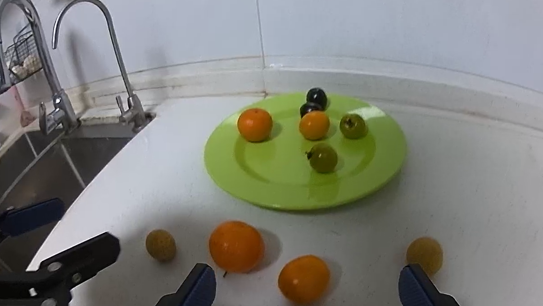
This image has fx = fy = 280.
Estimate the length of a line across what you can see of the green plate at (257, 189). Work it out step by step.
Physical span ≈ 21.2 cm
Edge pixels: (203, 152), (408, 152)
Span in the image = 408 − 203 = 205 px
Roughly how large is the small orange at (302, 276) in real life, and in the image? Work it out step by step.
Physical span ≈ 3.1 cm
Edge pixels: (288, 262), (322, 296)
Span in the image = √((322 − 288)² + (296 − 262)²) = 48 px
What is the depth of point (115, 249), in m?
0.124
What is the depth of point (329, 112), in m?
0.347
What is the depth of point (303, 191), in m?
0.240
